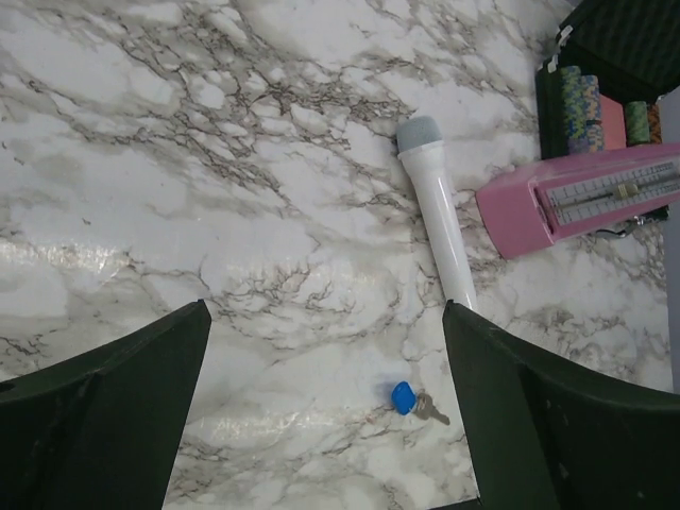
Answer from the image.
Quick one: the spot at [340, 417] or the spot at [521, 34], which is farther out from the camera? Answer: spot at [521, 34]
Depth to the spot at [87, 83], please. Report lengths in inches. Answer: 11.7
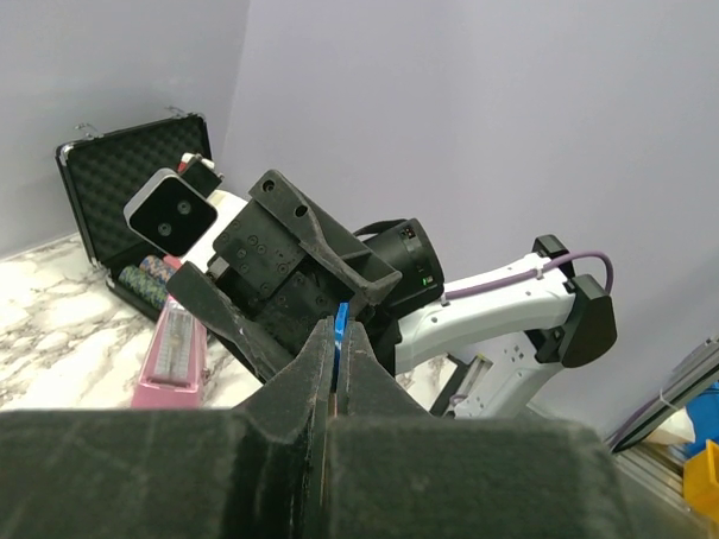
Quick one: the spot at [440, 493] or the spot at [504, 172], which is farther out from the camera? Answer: spot at [504, 172]
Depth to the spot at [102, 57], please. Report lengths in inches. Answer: 28.8
